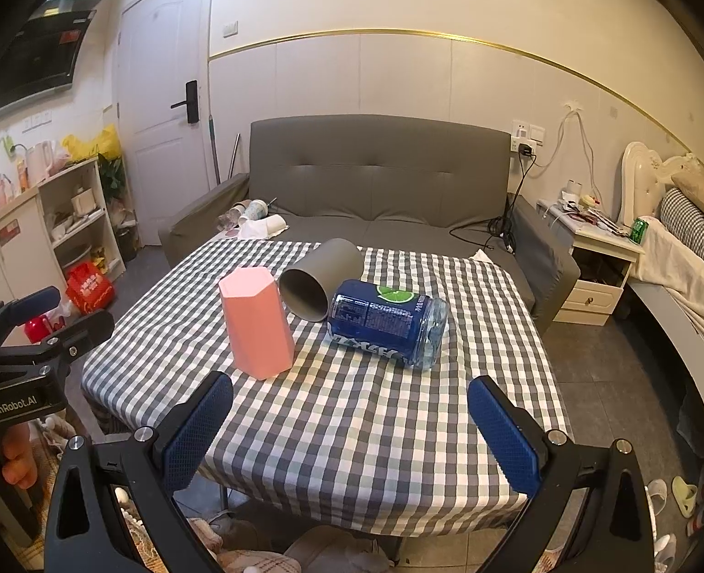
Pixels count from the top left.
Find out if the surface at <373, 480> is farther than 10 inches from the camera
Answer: no
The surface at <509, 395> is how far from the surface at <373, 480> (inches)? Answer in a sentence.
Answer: Going straight from the surface at <373, 480> to the surface at <509, 395> covers 6.3 inches.
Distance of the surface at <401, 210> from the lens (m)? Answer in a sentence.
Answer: From the viewpoint of this photo, the surface at <401, 210> is 1.142 meters away.
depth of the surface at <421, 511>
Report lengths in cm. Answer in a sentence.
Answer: The estimated depth of the surface at <421, 511> from the camera is 16.3 centimeters.
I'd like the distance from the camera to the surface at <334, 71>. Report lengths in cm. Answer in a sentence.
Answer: The surface at <334, 71> has a depth from the camera of 98.6 centimeters.
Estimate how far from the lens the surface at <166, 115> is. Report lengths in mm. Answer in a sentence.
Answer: Measured from the camera, the surface at <166, 115> is 1176 millimeters away.
